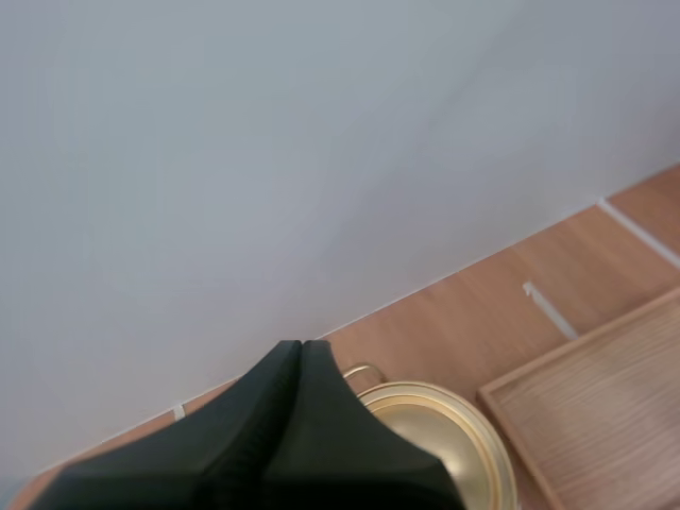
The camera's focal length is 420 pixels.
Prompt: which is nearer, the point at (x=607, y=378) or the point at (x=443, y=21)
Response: The point at (x=443, y=21) is closer.

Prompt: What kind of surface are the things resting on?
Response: They are on a brown wood-look surface with pale strips, beside a plain light wall.

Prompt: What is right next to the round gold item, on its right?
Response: A wooden tray

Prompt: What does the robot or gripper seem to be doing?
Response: It seems to be reaching toward a round gold-coloured item with a handle, though the exact task isn't clear.

